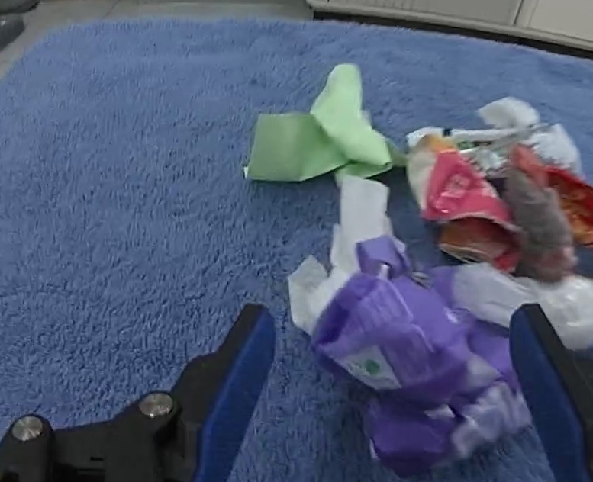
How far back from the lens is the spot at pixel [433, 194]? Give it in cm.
20.8 cm
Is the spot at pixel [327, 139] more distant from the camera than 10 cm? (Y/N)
Y
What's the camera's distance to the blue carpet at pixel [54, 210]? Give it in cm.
23.1 cm
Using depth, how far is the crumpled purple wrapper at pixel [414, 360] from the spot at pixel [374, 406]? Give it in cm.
3.9 cm
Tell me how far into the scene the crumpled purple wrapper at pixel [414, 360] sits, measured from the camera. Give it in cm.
12.5 cm
